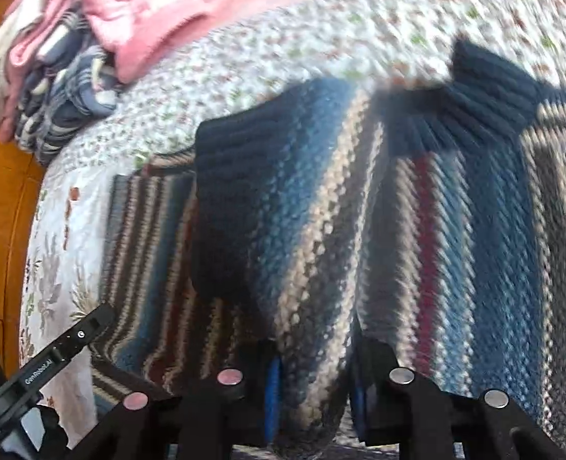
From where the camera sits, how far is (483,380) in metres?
0.10

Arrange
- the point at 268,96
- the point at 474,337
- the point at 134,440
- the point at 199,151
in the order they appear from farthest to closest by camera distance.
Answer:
the point at 268,96 → the point at 199,151 → the point at 474,337 → the point at 134,440

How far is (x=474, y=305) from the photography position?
0.374ft

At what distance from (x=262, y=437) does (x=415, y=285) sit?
0.10 m

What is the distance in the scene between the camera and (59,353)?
0.16 m

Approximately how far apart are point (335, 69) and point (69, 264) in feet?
1.30

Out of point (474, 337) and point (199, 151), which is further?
point (199, 151)

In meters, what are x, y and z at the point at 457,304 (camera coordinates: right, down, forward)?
(0.075, 0.032, 0.118)

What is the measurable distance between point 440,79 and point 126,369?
1.057ft

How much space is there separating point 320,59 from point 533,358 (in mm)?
237

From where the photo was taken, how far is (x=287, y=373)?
0.308 feet

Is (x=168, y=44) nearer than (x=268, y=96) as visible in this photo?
No

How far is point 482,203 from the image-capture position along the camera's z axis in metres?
0.12

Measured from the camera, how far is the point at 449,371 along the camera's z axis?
0.11 m

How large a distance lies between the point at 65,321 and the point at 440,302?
1.420 feet

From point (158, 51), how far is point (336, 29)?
26.6 cm

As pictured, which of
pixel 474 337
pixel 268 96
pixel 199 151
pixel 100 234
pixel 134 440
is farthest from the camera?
pixel 100 234

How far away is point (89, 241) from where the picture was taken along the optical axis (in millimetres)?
333

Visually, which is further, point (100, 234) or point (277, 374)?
point (100, 234)

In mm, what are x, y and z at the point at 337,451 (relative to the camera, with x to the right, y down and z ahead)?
(25, 115, 131)

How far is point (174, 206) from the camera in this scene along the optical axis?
0.739 feet

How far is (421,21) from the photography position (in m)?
0.18

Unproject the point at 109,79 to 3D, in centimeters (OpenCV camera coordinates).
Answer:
(-26.8, -22.5, 38.2)
